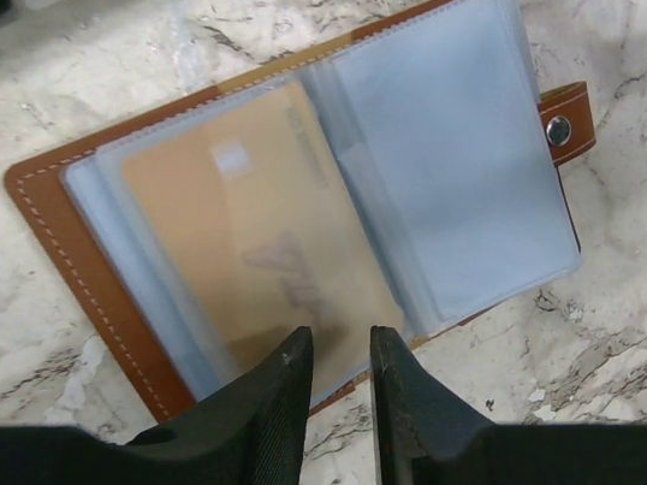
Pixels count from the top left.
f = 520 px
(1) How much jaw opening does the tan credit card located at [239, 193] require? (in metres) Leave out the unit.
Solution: 0.052
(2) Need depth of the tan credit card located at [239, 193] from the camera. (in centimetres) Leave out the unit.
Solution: 14.3
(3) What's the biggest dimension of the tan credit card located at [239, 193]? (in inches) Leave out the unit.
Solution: 3.4
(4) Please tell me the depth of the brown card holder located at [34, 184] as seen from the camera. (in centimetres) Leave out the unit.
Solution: 12.7
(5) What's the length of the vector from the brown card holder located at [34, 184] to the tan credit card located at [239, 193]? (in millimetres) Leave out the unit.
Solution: 50
